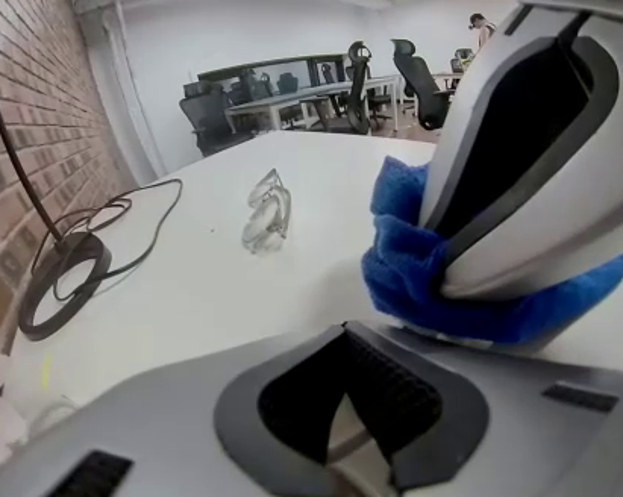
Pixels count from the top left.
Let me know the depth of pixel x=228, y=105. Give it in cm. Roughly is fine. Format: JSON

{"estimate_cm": 256}

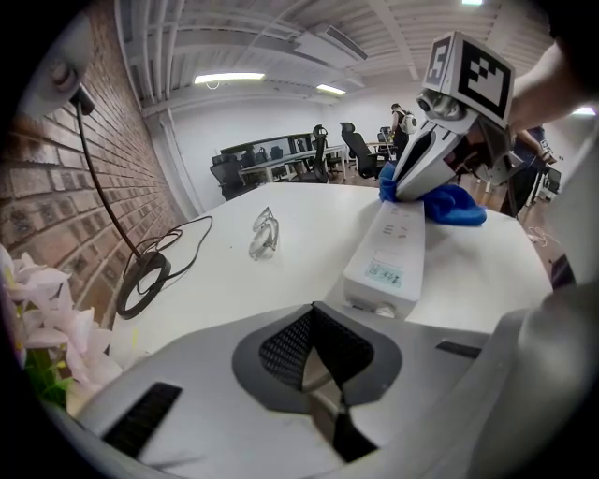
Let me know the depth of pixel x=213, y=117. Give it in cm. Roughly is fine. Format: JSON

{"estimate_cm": 224}

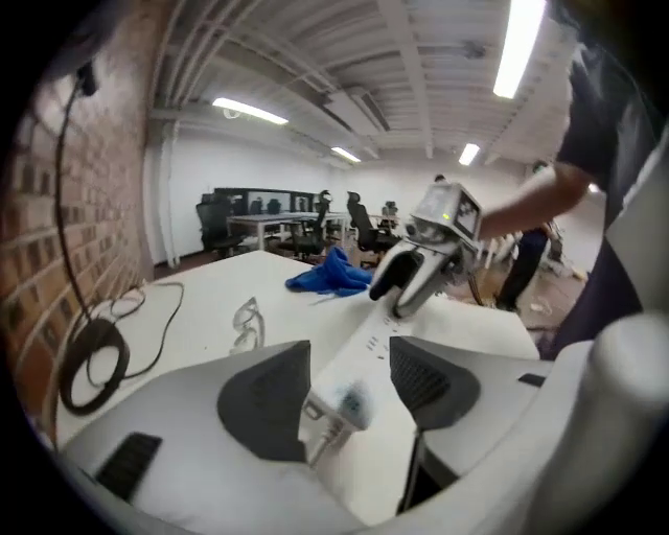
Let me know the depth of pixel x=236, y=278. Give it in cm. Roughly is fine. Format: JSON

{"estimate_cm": 34}

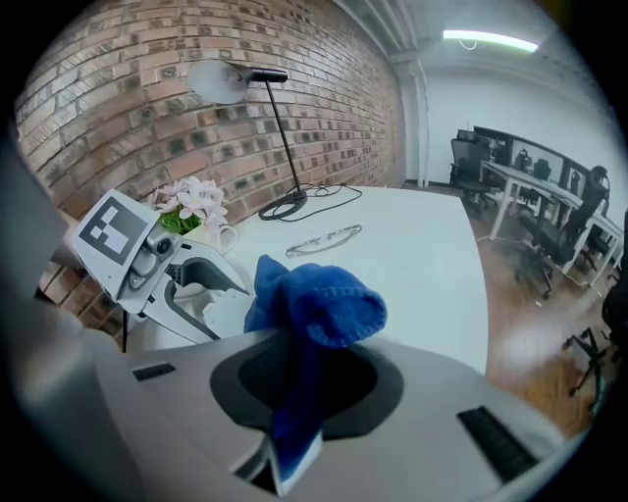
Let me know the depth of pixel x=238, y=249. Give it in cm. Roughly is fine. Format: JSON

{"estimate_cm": 32}

